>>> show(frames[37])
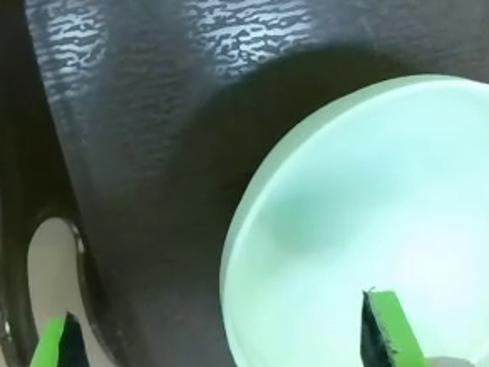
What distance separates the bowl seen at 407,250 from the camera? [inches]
7.3
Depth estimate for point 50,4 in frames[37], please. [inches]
6.6
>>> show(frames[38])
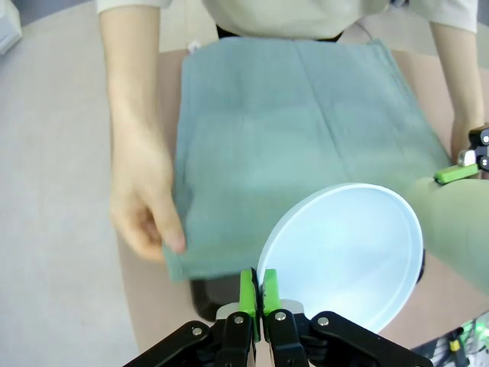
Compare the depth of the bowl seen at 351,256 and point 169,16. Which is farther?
point 169,16
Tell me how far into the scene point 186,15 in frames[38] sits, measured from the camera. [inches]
48.5
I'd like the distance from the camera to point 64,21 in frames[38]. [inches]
44.3
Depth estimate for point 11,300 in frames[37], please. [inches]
7.6
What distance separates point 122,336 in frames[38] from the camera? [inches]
41.9
